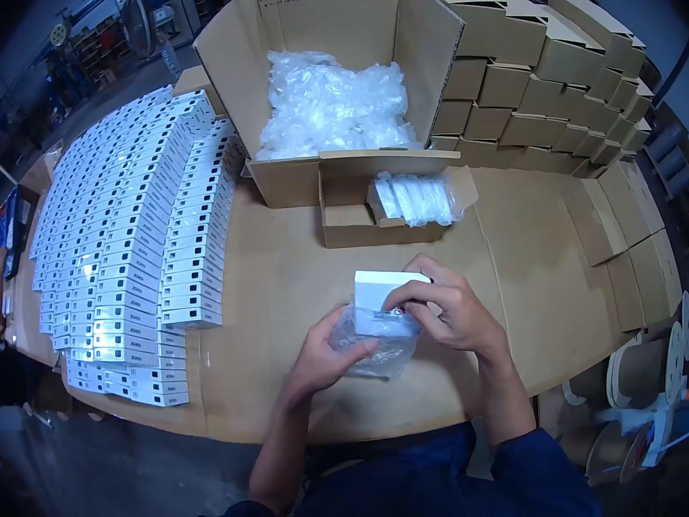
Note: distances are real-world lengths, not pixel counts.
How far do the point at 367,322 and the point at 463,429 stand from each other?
35.0 cm

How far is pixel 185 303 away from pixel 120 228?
0.177m

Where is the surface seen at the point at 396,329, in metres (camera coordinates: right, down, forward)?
(0.064, 0.088, 0.319)

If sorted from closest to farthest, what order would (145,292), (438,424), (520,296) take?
(145,292) < (438,424) < (520,296)

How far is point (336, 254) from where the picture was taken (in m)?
0.488

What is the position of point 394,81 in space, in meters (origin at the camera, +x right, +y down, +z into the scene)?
(0.097, -0.353, 0.436)

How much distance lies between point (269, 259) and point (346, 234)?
14.8 centimetres

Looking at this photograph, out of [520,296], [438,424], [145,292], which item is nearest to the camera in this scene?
[145,292]

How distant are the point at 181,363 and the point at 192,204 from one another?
30.3 cm

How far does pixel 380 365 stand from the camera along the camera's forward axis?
34.1 centimetres

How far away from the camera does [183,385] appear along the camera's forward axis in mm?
389

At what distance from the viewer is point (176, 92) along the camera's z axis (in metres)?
0.422

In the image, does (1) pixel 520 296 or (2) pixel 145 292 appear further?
(1) pixel 520 296

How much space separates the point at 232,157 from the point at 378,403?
0.563 meters

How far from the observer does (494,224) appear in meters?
0.515

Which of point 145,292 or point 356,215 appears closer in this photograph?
point 145,292

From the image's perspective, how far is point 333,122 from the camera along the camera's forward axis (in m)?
0.476

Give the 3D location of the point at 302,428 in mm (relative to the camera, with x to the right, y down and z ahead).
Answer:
(-64, 252, 333)

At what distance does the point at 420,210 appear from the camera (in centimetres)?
41.7

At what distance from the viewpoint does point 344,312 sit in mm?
320

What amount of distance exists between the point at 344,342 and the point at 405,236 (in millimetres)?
237

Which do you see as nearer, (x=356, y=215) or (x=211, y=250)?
(x=211, y=250)

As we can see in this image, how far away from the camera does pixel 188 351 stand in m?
0.430
